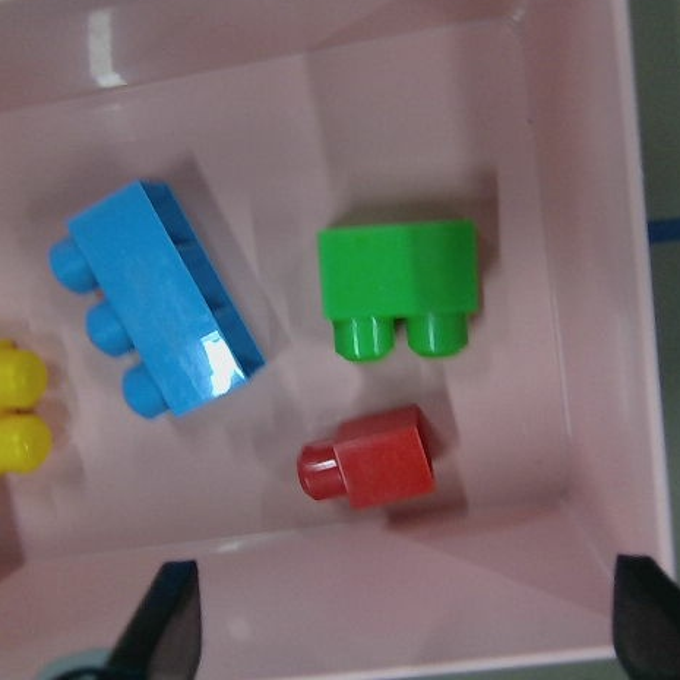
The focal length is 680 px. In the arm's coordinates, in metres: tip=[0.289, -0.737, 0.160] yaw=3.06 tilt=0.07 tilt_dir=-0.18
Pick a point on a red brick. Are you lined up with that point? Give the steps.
Red brick: at (369, 459)
Where the gripper would land: (405, 436)
Offset right in the image ≈ -0.016 m
Offset up in the image ≈ -0.010 m
Image right, in the arm's axes = (cos(yaw), sin(yaw)) = (cos(3.06), sin(3.06)) = (-0.997, 0.082)
Image up, in the arm's axes = (-sin(yaw), cos(yaw)) = (-0.082, -0.997)
Move = offset right · image right + offset up · image up = -0.016 · (-0.997, 0.082) + (-0.010) · (-0.082, -0.997) = (0.017, 0.009) m
New position = tip + move = (0.289, -0.737) + (0.017, 0.009) = (0.306, -0.728) m
Distance to move = √(0.017² + 0.009²) = 0.019 m
Lined up (within 0.02 m)? 0.019 < 0.02, so yes
